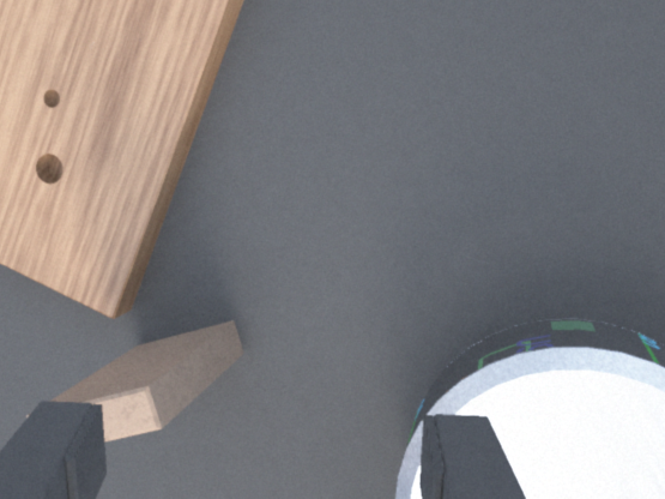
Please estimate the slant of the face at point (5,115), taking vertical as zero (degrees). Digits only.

90

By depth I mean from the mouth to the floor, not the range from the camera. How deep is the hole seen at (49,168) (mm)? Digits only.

7

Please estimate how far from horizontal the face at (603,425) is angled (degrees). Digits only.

0

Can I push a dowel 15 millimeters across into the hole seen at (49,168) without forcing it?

No

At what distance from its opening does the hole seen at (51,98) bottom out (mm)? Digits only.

4

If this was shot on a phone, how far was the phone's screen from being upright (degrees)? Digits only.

75

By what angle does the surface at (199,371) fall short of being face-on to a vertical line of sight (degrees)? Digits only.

90

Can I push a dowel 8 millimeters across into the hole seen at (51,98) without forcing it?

No

